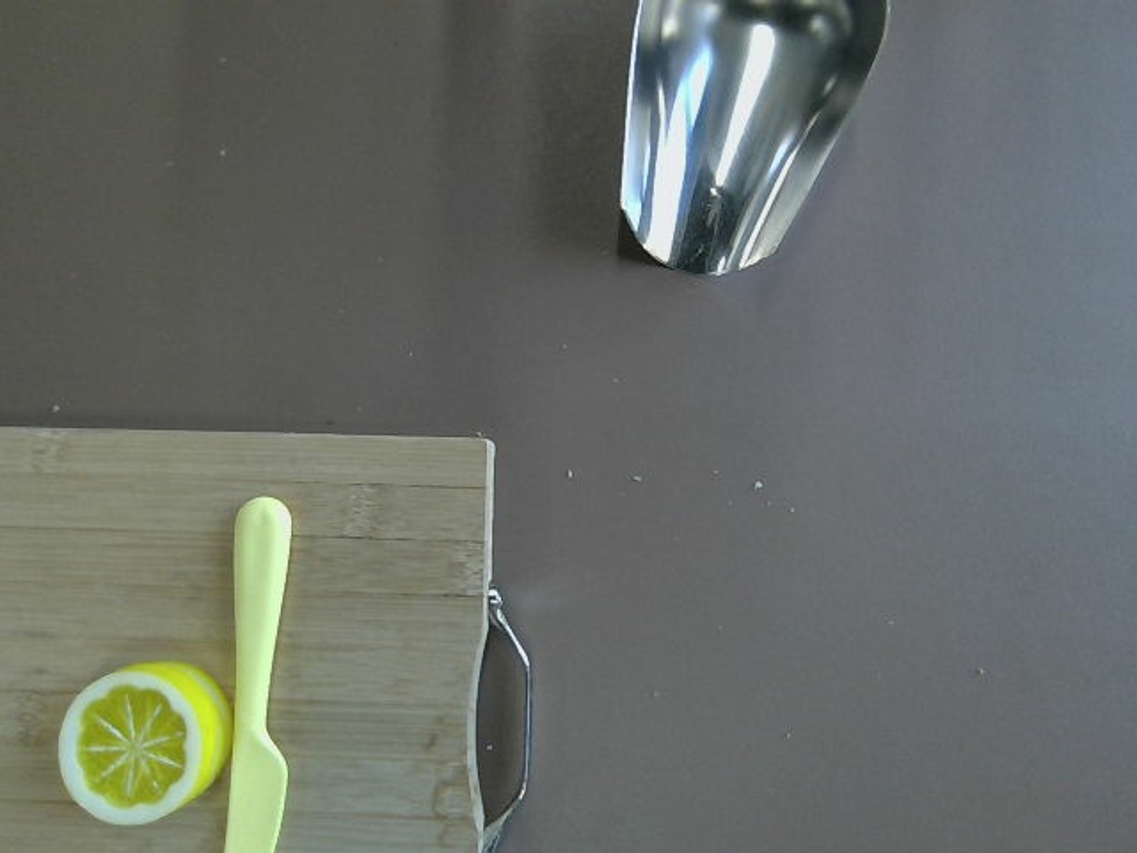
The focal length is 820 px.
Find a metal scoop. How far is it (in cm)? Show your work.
Pixel: (745, 123)
Opposite edges: (623, 127), (836, 140)
Size in pixels = √((836 − 623)² + (140 − 127)²) = 213 px
Physical size ≈ 8.6 cm
Distance from the camera = focal length × physical size / size in pixels = 820 × 8.6 / 213 = 33.1 cm
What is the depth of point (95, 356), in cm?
36.1
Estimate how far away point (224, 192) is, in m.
0.36
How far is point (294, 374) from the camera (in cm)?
36.0
